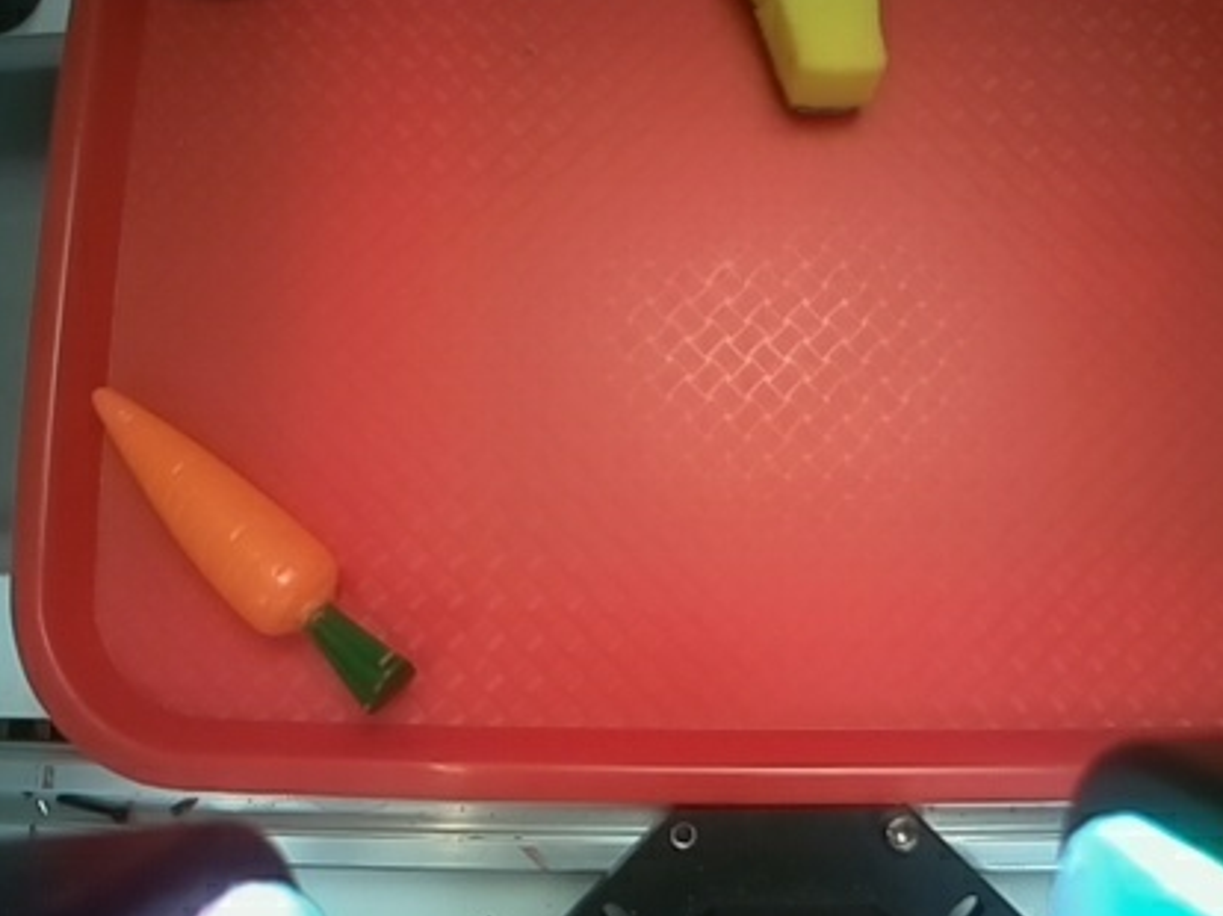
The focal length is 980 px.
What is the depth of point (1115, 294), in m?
0.29
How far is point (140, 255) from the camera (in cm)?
29.0
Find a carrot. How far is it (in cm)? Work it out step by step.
Pixel: (225, 536)
Opposite edges: (208, 582), (281, 509)
Size in pixels = sqrt((281 - 208)^2 + (582 - 509)^2) = 103 px
Physical size ≈ 2.8 cm
Distance from the camera = focal length * physical size / size in pixels = 980 * 2.8 / 103 = 26.6 cm
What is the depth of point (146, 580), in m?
0.28
